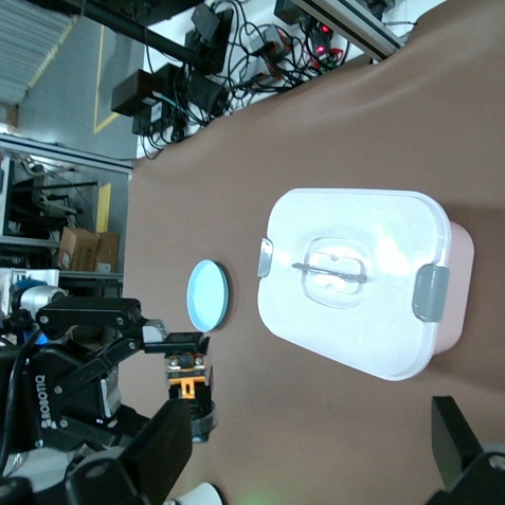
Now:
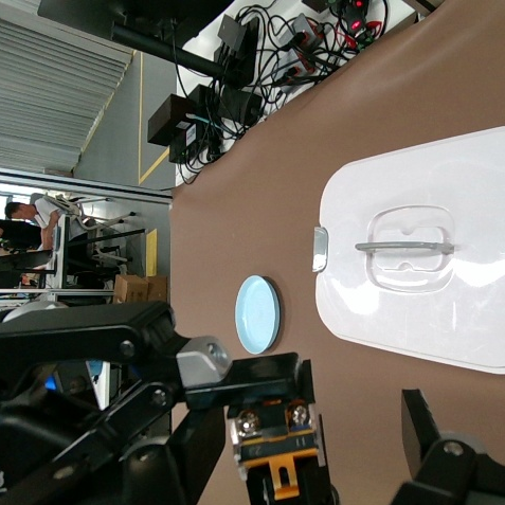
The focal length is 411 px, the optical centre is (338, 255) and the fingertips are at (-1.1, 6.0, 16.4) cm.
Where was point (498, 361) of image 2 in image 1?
[386, 371]
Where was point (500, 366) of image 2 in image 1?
[388, 374]
